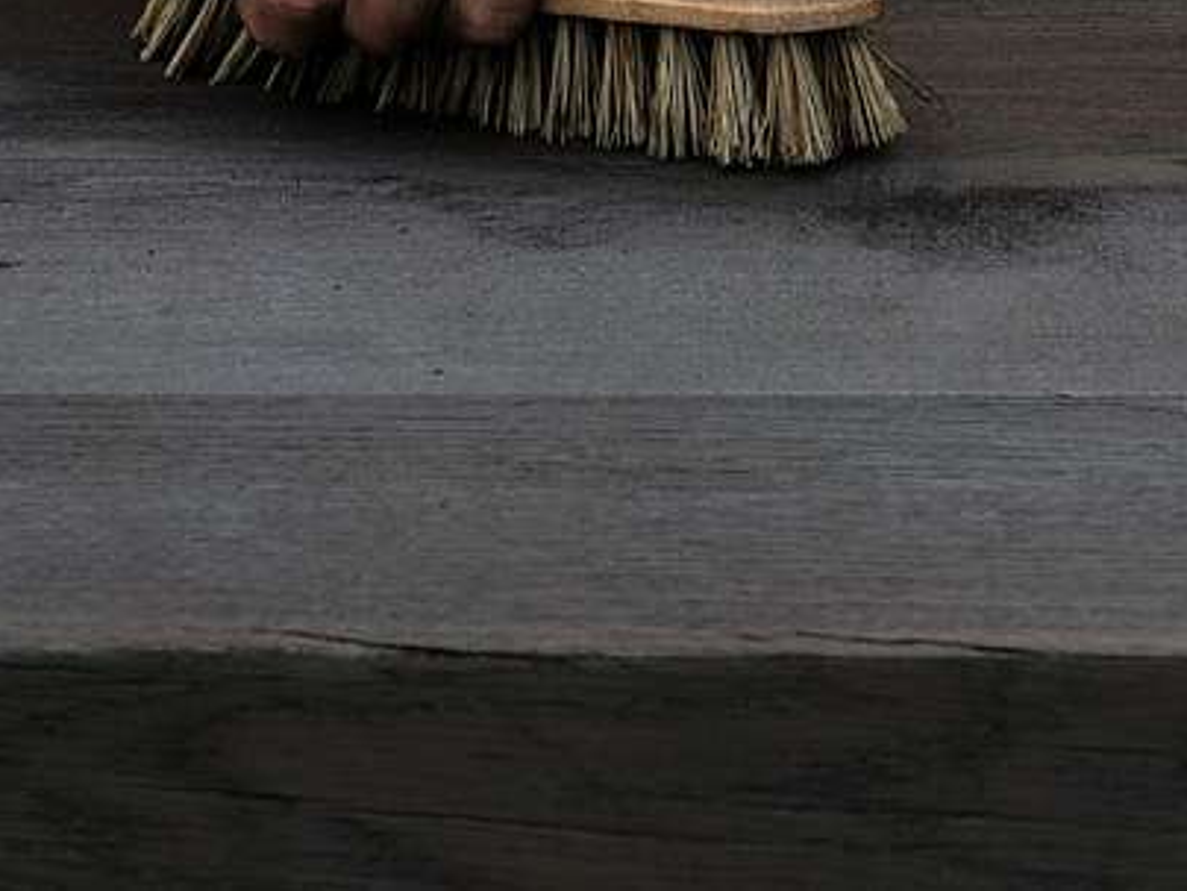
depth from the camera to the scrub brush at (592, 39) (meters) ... 1.34
